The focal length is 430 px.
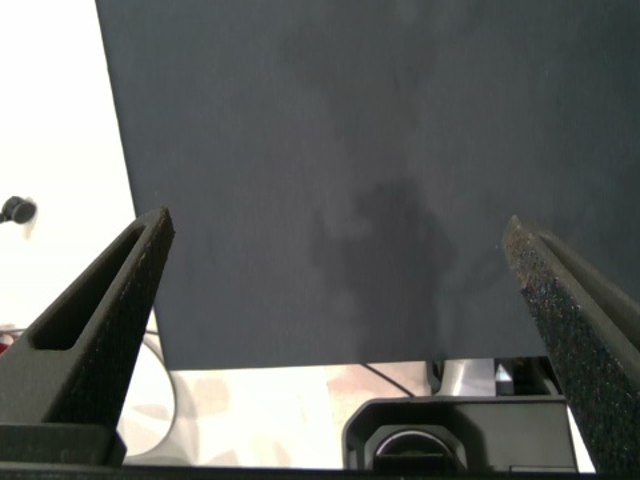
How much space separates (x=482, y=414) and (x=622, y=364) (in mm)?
435

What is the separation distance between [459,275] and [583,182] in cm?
13.4

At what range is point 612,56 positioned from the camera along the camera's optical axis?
0.37m

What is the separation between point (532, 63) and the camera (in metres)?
0.38

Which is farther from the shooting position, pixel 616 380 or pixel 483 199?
pixel 483 199

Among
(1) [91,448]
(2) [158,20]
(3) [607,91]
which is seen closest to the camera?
(1) [91,448]

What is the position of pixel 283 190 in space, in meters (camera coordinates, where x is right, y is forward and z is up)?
(-0.037, 0.428, 0.049)

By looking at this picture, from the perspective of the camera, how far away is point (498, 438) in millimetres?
464

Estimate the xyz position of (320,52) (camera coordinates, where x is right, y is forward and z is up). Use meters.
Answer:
(0.000, 0.404, 0.175)

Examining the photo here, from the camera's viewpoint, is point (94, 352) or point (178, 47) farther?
point (178, 47)

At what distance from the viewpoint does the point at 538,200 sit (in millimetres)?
397

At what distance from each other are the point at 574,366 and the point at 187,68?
428 mm

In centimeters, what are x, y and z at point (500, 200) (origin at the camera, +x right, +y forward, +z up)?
(16.4, 40.1, 3.6)

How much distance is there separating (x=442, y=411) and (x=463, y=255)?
0.593 feet

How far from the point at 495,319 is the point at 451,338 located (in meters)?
0.04

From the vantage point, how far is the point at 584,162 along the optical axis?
1.270 feet

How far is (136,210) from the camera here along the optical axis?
45.5 centimetres

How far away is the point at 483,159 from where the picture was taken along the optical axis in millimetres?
398

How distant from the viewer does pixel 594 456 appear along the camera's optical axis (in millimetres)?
87

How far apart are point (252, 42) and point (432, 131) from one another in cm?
19.1

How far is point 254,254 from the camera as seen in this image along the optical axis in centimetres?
44.2

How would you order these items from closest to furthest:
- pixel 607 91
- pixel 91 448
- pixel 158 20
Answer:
pixel 91 448 < pixel 607 91 < pixel 158 20

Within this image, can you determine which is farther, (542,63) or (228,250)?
(228,250)
